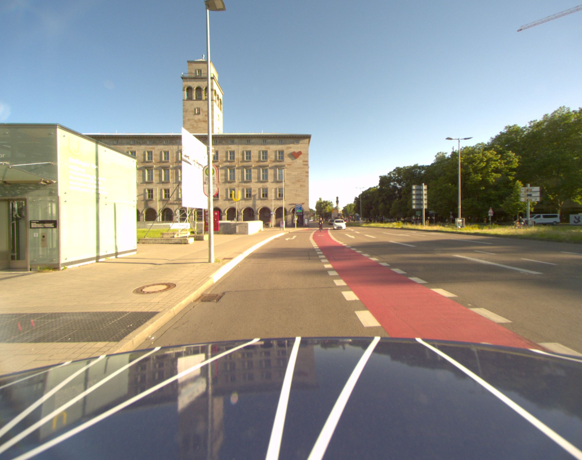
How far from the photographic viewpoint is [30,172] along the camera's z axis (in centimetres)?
687

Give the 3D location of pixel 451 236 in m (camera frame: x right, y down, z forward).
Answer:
(11.01, 0.45, 15.63)

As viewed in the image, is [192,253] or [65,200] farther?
[192,253]

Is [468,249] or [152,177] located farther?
[152,177]

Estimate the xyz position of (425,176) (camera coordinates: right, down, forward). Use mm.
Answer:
(38708, -15366, 64966)

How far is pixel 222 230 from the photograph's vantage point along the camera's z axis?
2370cm

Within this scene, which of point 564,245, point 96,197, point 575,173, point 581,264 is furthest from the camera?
point 575,173

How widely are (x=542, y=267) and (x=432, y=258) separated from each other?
2.80 metres

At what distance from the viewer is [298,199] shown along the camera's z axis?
51.4 m

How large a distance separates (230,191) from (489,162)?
58.1 metres

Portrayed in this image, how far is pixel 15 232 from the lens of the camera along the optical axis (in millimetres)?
7834

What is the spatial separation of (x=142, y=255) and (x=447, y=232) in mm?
21132

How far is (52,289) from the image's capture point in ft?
18.7

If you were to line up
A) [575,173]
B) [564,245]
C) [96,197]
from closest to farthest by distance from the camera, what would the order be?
[96,197]
[564,245]
[575,173]

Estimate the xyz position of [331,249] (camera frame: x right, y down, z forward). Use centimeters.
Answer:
(206, 95, 1169)

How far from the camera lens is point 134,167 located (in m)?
10.3

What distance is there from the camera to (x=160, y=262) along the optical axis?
356 inches

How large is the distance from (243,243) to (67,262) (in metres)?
8.57

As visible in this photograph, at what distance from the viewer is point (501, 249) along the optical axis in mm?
9804

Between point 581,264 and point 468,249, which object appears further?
point 468,249

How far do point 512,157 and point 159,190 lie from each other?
7276 centimetres

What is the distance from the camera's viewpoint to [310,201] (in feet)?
169

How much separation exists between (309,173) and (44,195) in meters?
46.8
